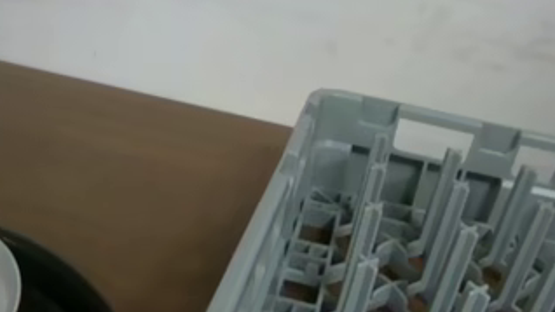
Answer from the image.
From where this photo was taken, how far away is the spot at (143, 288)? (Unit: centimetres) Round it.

36 cm.

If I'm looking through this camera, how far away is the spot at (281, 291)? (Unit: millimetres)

372 mm.

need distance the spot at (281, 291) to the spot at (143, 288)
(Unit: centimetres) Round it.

9 cm.

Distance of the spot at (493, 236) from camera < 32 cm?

No.

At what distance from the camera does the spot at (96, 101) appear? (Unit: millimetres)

623 mm.

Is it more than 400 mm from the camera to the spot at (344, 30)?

Yes.

